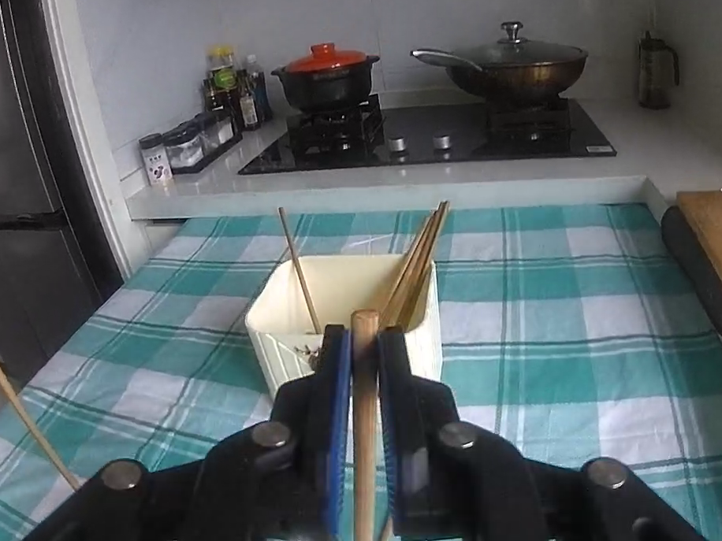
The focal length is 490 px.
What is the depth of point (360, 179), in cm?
87.0
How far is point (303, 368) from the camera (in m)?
0.41
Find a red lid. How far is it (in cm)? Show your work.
Position in the image: (327, 57)
Edges: (290, 62), (356, 51)
Size in the image = √((356 - 290)² + (62 - 51)²) = 67 px
True size ≈ 15.6 cm
Distance from the camera = focal length × true size / size in the image = 490 × 15.6 / 67 = 114.1 cm
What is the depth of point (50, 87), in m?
0.82
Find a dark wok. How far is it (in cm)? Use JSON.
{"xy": [515, 72], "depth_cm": 86.0}
